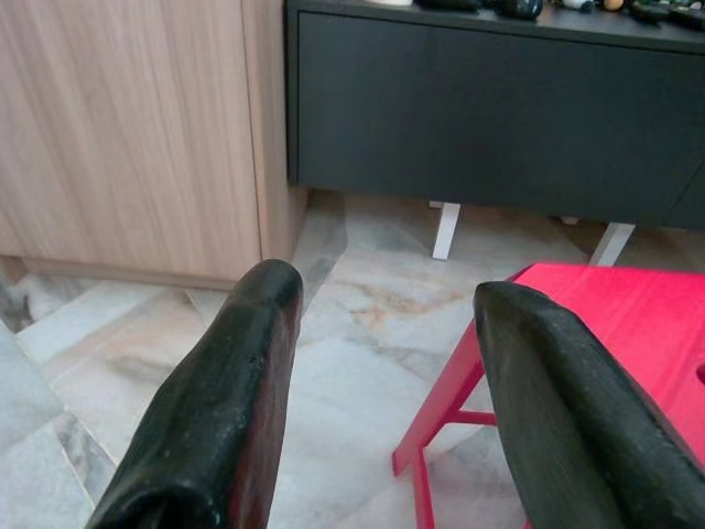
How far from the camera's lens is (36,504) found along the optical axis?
63.7 centimetres

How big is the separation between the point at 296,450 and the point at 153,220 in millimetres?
480

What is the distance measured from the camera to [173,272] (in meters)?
0.895

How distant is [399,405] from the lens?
805 mm

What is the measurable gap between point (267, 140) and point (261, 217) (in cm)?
13.7

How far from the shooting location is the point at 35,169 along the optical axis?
2.522 ft

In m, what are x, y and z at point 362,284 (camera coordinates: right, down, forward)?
(0.015, 0.051, 1.038)

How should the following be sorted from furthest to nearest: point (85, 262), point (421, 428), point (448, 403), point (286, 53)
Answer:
point (85, 262) > point (286, 53) > point (421, 428) > point (448, 403)

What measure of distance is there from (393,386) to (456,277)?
36.2 cm

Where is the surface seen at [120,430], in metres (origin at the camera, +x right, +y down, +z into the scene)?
(-0.388, 0.275, 0.729)

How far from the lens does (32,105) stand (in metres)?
0.696

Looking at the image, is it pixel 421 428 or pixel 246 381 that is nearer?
pixel 246 381

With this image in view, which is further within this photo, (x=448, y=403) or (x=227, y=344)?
(x=448, y=403)

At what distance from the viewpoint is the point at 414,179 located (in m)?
0.906

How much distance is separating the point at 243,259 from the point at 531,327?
82.0 cm

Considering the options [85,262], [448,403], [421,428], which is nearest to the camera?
[448,403]

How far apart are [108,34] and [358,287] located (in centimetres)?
66.0

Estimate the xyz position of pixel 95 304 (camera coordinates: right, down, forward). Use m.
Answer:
(-0.545, 0.087, 0.925)

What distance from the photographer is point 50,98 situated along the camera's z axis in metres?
0.687

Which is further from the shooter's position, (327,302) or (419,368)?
(327,302)

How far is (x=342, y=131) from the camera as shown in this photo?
0.858 meters

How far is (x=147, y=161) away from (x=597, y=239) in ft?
3.770

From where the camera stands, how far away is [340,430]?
758 mm
